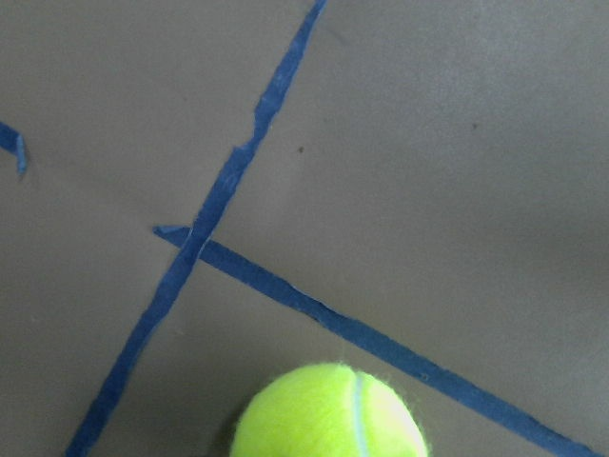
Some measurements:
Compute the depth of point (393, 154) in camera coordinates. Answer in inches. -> 7.5 inches
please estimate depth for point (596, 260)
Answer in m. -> 0.187 meters
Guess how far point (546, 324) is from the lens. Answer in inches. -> 7.4 inches
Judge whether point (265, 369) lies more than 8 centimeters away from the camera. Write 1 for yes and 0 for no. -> 1
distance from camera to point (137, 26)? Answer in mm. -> 194 millimeters
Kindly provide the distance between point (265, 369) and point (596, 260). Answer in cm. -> 14.9 centimeters
